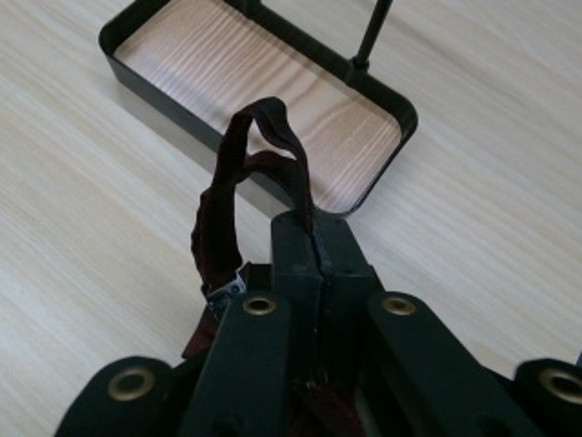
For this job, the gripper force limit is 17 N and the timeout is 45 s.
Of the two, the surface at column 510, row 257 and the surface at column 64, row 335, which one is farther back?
The more distant is the surface at column 510, row 257.
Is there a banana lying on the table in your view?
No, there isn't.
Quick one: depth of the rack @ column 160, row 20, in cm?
28.3 cm, roughly.
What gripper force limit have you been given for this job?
My gripper force limit is 17 N.
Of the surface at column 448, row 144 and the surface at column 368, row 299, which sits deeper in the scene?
the surface at column 448, row 144
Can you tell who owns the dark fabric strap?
No, I can't tell from the photo who owns the strap.
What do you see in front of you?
My gripper is at a dark reddish fabric strap with a small metal clip, and beyond it a dark-rimmed tray with a wooden base and an upright rod sits on a pale wood-grain surface.
